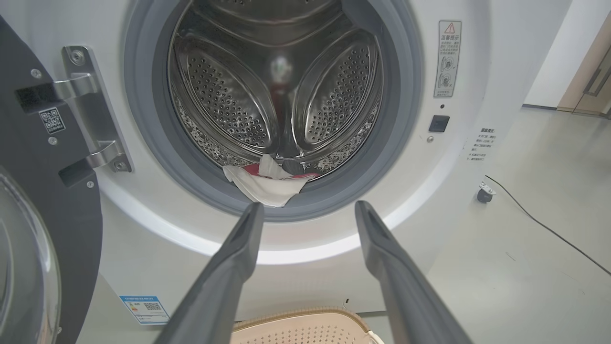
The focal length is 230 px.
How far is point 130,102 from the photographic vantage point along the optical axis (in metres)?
0.237

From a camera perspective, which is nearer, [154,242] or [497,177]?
[154,242]

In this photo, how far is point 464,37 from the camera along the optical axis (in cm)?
22.5

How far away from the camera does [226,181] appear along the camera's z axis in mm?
327

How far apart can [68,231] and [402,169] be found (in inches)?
14.54

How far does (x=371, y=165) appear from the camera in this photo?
0.990 ft

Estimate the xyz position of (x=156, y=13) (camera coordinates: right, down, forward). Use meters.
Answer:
(-0.132, -0.151, 0.200)

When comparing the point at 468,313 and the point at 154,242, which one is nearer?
the point at 154,242

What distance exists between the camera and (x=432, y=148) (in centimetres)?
28.9

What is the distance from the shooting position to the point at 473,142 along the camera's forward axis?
0.928ft

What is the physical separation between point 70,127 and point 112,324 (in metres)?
0.480

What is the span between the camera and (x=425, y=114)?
26.9 cm

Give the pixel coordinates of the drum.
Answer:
[277, 96]

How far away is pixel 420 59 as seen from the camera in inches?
9.16

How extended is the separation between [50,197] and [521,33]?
46.3 centimetres

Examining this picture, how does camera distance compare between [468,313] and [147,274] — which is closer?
[147,274]

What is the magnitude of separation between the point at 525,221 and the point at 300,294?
88.7 centimetres

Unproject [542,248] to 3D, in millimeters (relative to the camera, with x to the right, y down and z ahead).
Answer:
(774, 215, 725)
